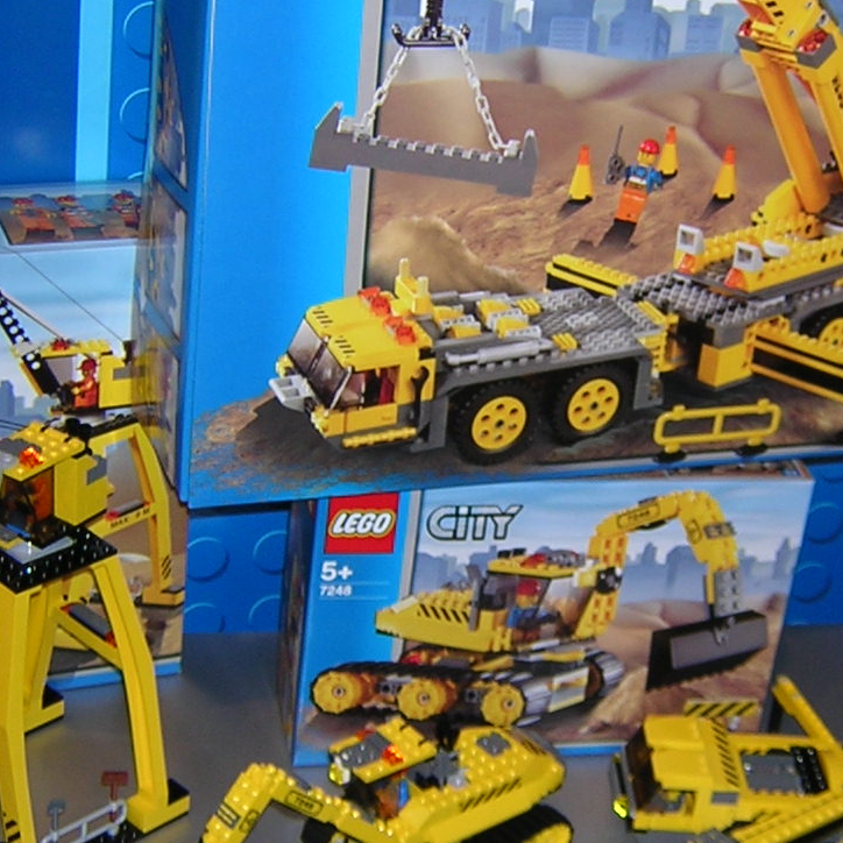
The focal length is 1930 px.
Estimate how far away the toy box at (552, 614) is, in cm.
117.0
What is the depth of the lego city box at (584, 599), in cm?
117.0
